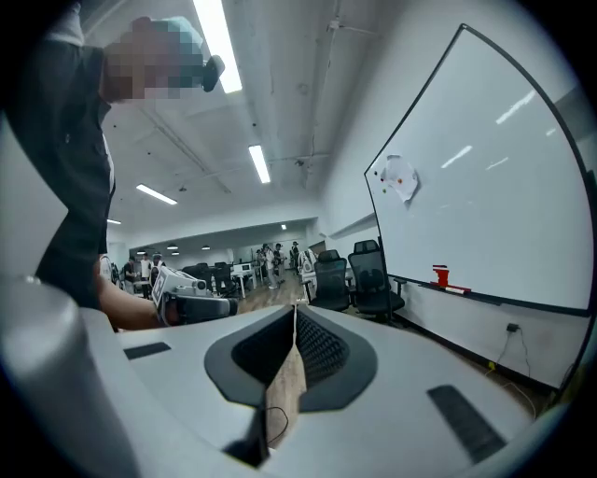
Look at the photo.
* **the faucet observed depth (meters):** Not visible.
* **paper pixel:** x=398, y=177
